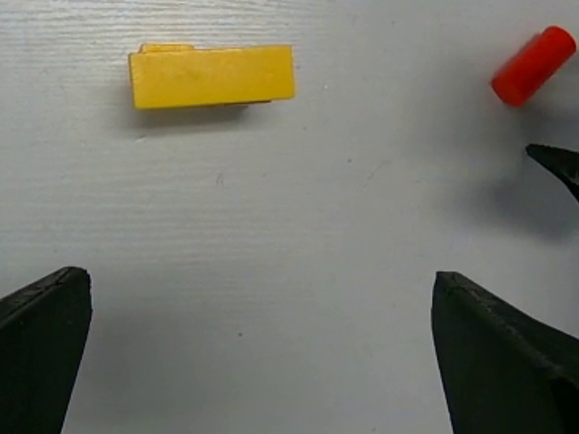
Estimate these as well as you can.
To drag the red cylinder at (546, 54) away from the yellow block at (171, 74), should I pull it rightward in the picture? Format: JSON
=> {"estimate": "yes"}
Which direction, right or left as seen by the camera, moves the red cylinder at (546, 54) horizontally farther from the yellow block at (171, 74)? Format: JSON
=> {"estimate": "right"}
